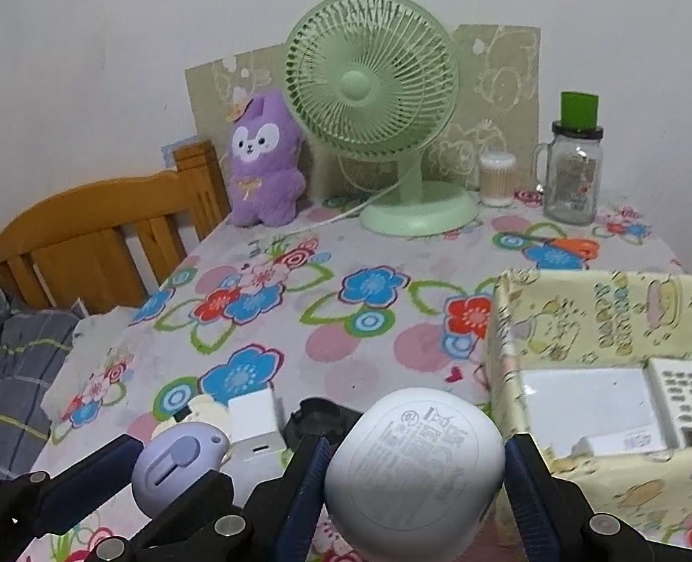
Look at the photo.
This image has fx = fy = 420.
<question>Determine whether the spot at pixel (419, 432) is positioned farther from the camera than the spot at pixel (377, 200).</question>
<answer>No</answer>
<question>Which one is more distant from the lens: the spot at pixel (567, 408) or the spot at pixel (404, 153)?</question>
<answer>The spot at pixel (404, 153)</answer>
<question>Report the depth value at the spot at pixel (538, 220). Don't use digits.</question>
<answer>Twenty-one inches</answer>
